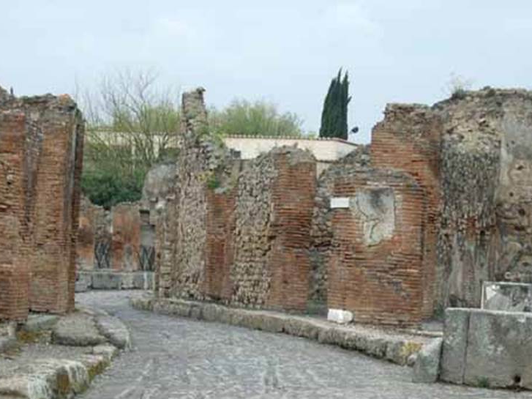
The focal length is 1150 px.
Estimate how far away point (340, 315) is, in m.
16.16
